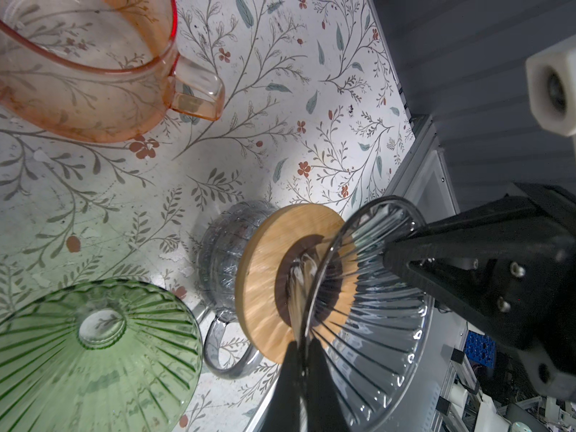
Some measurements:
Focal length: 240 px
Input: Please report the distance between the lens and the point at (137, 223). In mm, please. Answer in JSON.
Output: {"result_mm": 197}
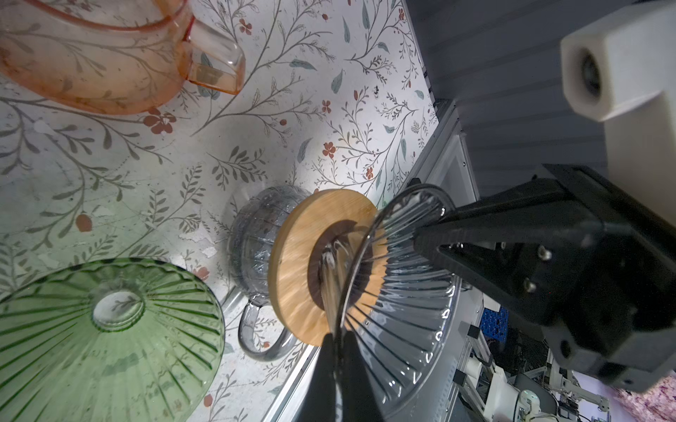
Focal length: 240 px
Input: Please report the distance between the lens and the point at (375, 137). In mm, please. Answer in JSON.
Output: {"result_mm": 339}
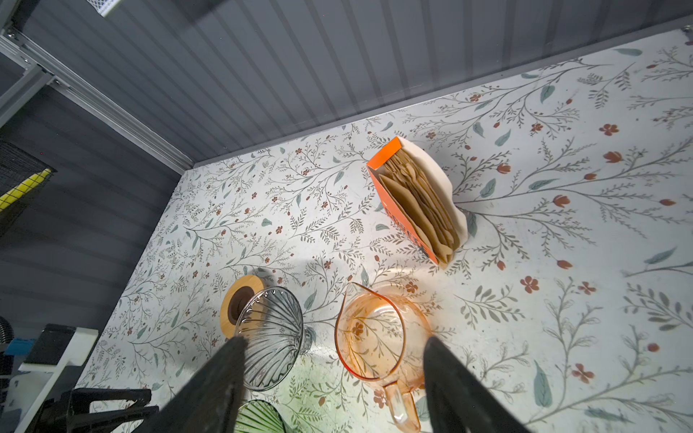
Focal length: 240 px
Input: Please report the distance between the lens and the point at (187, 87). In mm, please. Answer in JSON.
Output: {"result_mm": 601}
